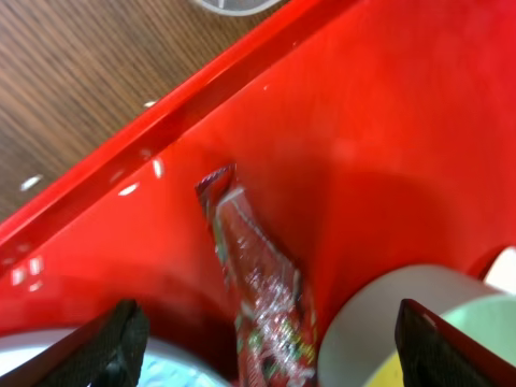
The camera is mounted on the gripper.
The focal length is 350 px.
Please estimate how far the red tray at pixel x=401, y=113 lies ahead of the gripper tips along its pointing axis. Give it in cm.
8.4 centimeters
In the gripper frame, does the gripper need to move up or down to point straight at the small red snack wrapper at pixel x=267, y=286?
Down
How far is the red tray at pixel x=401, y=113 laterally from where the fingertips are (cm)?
Right 5.9 centimeters
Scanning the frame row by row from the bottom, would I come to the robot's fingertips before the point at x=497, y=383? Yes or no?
No
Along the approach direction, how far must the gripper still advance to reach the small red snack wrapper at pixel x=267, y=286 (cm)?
3.9 centimeters
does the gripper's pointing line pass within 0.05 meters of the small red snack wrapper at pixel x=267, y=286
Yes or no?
Yes
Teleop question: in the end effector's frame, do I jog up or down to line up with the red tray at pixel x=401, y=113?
Up
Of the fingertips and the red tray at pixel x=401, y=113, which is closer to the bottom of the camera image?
The fingertips
